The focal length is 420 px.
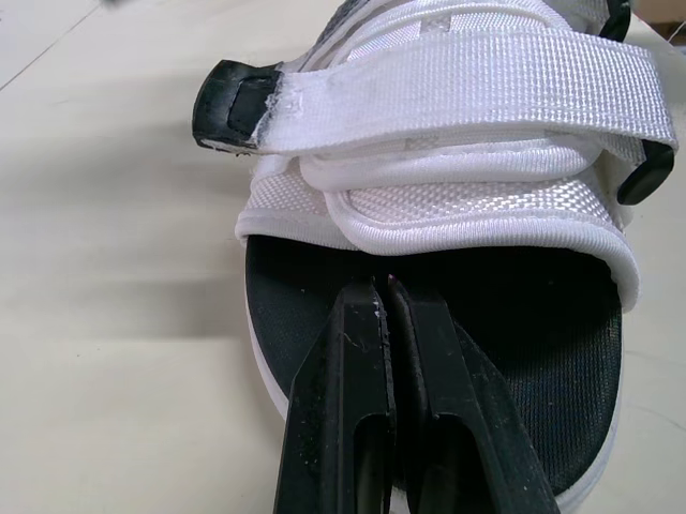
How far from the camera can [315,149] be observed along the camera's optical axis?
0.093 m

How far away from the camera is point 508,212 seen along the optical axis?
0.268 ft

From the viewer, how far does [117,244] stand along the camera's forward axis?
0.509 ft

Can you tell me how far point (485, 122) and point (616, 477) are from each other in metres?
0.075

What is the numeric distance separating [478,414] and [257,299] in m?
0.071

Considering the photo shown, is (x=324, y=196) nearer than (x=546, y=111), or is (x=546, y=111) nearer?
(x=546, y=111)

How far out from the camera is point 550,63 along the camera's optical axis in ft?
0.281

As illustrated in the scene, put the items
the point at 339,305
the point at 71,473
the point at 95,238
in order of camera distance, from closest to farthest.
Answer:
the point at 339,305, the point at 71,473, the point at 95,238

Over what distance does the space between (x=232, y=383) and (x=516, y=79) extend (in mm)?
98

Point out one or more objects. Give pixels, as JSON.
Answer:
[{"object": "insole", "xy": [515, 353]}]

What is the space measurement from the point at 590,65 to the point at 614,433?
77 mm

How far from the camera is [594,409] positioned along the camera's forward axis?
0.285 ft

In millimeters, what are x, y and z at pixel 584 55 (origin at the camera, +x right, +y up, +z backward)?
(50, 42, -87)

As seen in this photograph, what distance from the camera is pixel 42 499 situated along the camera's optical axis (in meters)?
0.098

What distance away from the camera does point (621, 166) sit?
0.294 ft

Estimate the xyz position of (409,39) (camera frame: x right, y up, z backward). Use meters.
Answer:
(0.015, 0.052, -0.100)

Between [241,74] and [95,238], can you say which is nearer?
[241,74]

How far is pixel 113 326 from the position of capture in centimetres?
13.0
